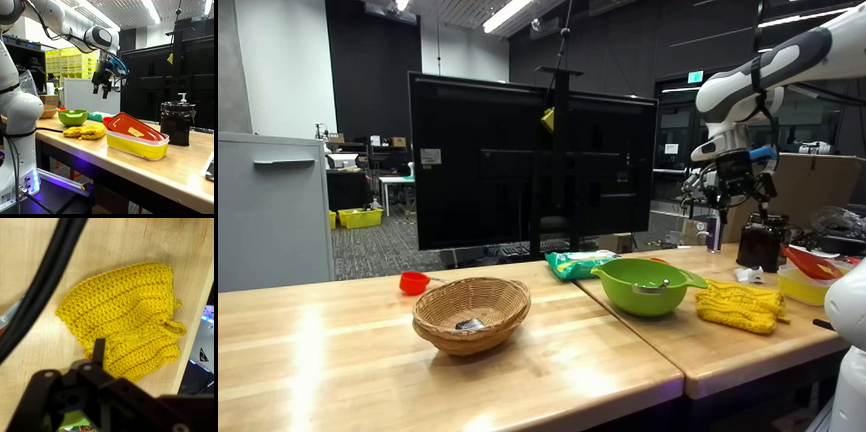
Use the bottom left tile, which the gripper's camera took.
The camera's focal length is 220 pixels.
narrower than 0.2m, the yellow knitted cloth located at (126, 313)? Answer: Yes.
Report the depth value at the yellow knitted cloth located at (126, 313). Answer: Maybe 313mm.
